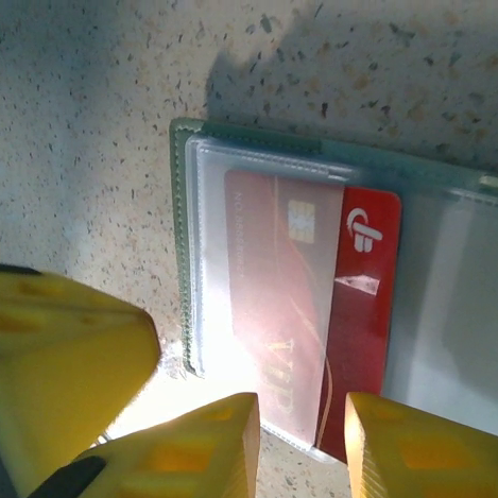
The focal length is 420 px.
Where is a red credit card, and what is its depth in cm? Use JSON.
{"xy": [363, 308], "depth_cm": 10.7}
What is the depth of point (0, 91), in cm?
23.1
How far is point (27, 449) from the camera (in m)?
0.077
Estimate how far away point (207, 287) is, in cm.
14.4
